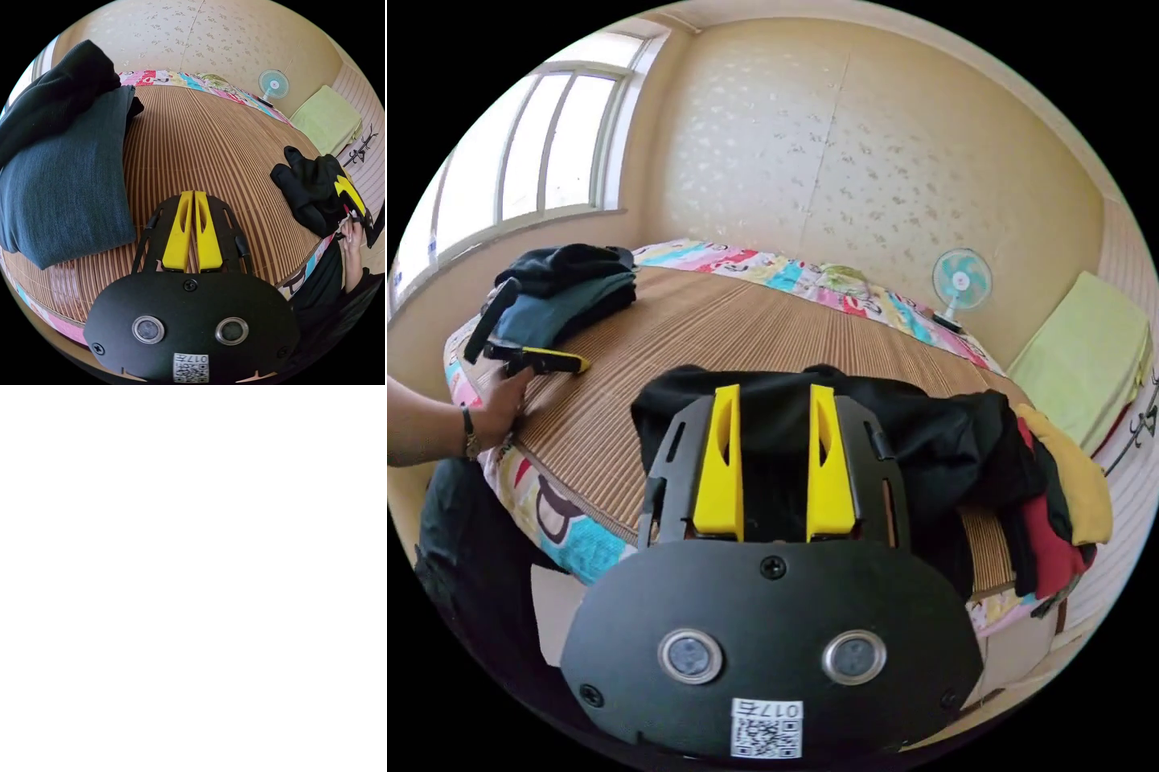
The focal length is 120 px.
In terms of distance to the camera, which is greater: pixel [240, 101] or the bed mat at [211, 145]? pixel [240, 101]
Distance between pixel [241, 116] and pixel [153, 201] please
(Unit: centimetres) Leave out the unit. 55.3
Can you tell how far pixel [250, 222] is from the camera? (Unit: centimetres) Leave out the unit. 18.9
